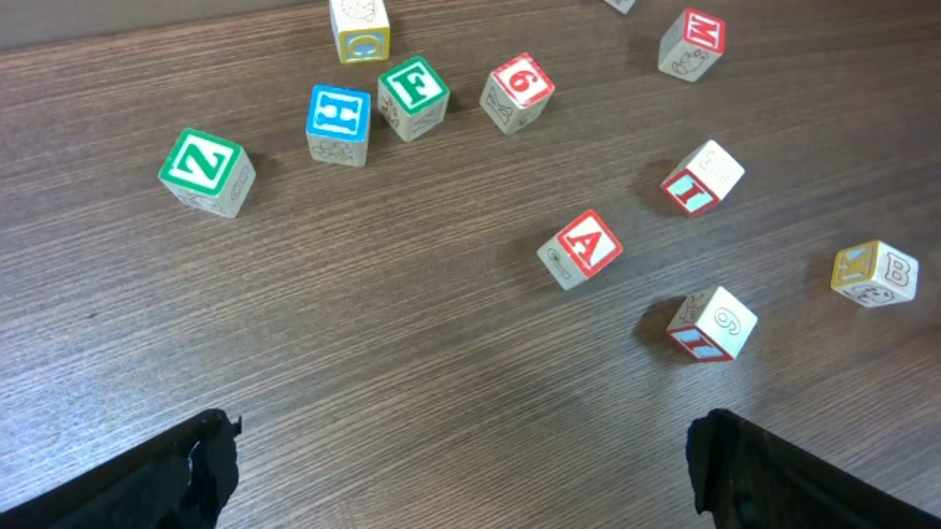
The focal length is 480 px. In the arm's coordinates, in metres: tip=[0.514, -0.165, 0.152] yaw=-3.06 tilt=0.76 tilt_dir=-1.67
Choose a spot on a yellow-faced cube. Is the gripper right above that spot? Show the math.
Yellow-faced cube: at (874, 271)
Spot straight below the gripper: (415, 418)
Gap right in the picture ≈ 0.275 m
Gap up in the picture ≈ 0.088 m
Picture right, in the arm's axes = (cos(yaw), sin(yaw)) = (cos(-3.06), sin(-3.06)) = (-0.997, -0.082)
Picture up, in the arm's axes = (-sin(yaw), cos(yaw)) = (0.082, -0.997)
Move = gap right · picture right + gap up · picture up = 0.275 · (-0.997, -0.082) + 0.088 · (0.082, -0.997) = (-0.267, -0.110) m
Goal = tip + move = (0.514, -0.165) + (-0.267, -0.110) = (0.247, -0.275) m
Length of the move = √((-0.267)² + (-0.110)²) = 0.289 m
Lined up (within 0.02 m)? 0.289 ≥ 0.02, so no
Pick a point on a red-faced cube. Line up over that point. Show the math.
Red-faced cube: at (518, 88)
Spot straight below the gripper: (415, 418)
Gap right in the picture ≈ 0.049 m
Gap up in the picture ≈ 0.180 m
Picture right, in the arm's axes = (cos(yaw), sin(yaw)) = (cos(-3.06), sin(-3.06)) = (-0.997, -0.082)
Picture up, in the arm's axes = (-sin(yaw), cos(yaw)) = (0.082, -0.997)
Move = gap right · picture right + gap up · picture up = 0.049 · (-0.997, -0.082) + 0.180 · (0.082, -0.997) = (-0.034, -0.183) m
Goal = tip + move = (0.514, -0.165) + (-0.034, -0.183) = (0.480, -0.348) m
Length of the move = √((-0.034)² + (-0.183)²) = 0.186 m
Lined up already (within 0.02 m)? 0.186 ≥ 0.02, so no
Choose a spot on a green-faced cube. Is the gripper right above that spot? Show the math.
Green-faced cube: at (413, 90)
Spot straight below the gripper: (415, 418)
Gap right in the picture ≈ -0.010 m
Gap up in the picture ≈ 0.169 m
Picture right, in the arm's axes = (cos(yaw), sin(yaw)) = (cos(-3.06), sin(-3.06)) = (-0.997, -0.082)
Picture up, in the arm's axes = (-sin(yaw), cos(yaw)) = (0.082, -0.997)
Move = gap right · picture right + gap up · picture up = -0.010 · (-0.997, -0.082) + 0.169 · (0.082, -0.997) = (0.024, -0.168) m
Goal = tip + move = (0.514, -0.165) + (0.024, -0.168) = (0.538, -0.333) m
Length of the move = √(0.024² + (-0.168)²) = 0.170 m
Lined up (within 0.02 m)? 0.170 ≥ 0.02, so no
